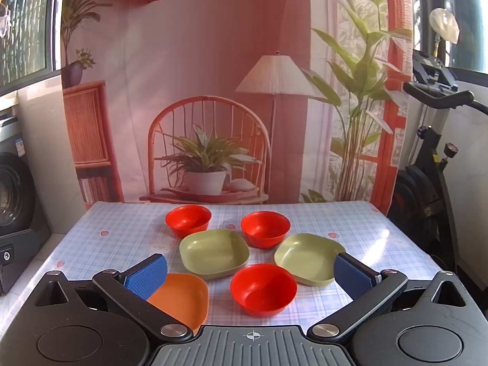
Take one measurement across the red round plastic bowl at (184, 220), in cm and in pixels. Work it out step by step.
Actual span ≈ 11.4 cm
Edge pixels: (169, 226), (210, 212)
Span in the image = √((210 − 169)² + (226 − 212)²) = 43 px
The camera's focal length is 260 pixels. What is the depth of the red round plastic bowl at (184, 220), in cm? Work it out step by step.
Depth = focal length × actual span / span in the image = 260 × 11.4 / 43 = 68.9 cm
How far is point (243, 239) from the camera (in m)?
0.637
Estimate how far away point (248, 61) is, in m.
0.697
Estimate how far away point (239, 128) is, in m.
0.798
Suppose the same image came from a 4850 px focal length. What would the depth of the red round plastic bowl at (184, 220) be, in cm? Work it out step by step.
Depth = focal length × actual span / span in the image = 4850 × 11.4 / 43 = 1285.8 cm
